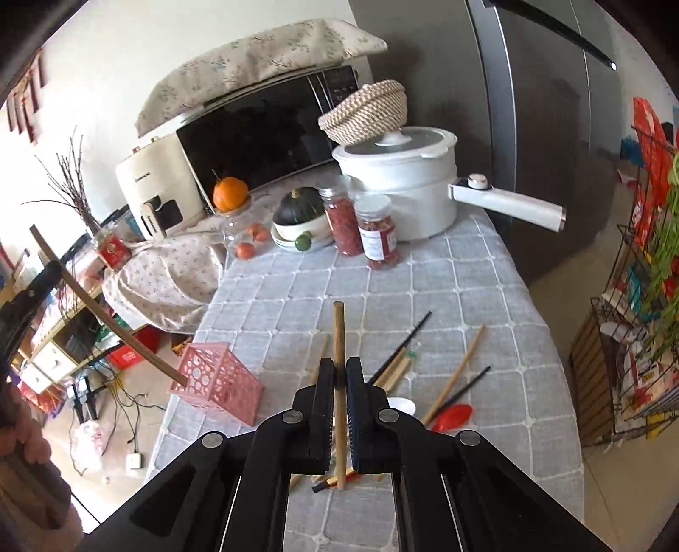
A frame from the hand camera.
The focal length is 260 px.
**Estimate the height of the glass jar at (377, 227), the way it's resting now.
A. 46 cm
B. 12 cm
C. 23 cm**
B

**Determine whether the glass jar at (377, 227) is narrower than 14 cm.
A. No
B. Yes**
B

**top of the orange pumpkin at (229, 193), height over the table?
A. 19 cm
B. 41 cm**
A

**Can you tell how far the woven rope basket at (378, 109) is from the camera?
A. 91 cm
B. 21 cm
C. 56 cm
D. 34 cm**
D

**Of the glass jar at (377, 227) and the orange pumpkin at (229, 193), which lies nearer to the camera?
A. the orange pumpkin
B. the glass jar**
B

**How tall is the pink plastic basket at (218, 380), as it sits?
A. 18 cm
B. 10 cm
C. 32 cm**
B

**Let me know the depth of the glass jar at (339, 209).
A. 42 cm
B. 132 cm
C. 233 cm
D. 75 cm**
A

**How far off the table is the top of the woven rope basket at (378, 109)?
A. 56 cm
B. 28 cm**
B

